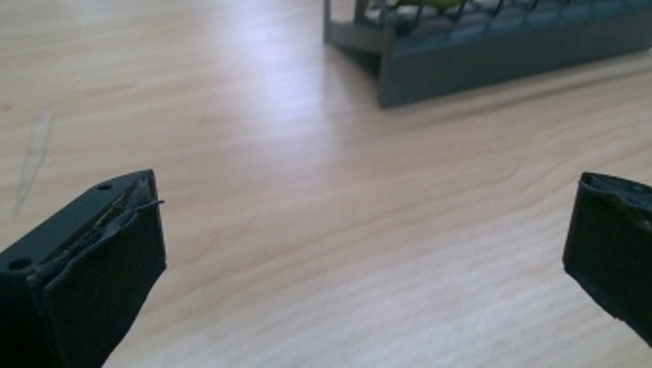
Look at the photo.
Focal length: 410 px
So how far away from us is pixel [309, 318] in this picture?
6.5 inches
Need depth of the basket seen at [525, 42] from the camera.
10.0 inches
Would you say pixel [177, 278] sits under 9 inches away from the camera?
yes
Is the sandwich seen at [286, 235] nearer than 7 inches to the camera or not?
not in view
